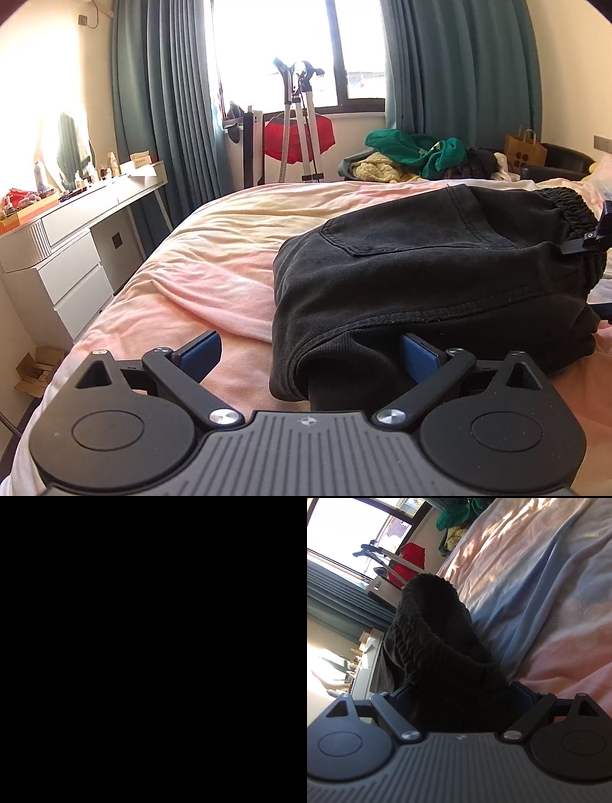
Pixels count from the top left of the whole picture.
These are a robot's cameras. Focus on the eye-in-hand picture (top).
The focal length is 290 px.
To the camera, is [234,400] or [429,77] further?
[429,77]

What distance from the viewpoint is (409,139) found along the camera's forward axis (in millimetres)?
1529

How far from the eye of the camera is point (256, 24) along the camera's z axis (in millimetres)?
1456

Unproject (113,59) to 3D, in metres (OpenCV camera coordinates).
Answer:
(-1.414, -1.491, 1.255)

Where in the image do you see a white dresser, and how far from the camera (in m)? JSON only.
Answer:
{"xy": [72, 245], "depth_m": 0.862}

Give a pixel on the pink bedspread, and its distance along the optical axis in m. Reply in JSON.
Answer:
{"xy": [215, 252], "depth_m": 0.456}

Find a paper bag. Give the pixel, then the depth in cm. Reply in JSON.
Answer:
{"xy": [524, 148], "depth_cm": 133.9}

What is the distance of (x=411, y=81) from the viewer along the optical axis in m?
1.433

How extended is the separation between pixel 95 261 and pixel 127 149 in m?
1.077

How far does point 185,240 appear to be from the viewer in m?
0.508

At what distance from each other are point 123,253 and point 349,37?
85.83 inches

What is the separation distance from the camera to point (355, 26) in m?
1.428

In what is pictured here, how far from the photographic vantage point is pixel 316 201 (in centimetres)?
62.0

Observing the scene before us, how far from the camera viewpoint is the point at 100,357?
7.7 centimetres

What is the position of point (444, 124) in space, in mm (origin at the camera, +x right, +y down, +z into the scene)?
(889, -941, 1556)

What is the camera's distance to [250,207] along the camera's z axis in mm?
598

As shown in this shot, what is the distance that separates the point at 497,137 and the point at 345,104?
3.674ft

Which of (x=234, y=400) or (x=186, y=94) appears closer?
(x=234, y=400)

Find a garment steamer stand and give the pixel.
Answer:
[306, 126]

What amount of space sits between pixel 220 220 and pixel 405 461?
57.2 cm
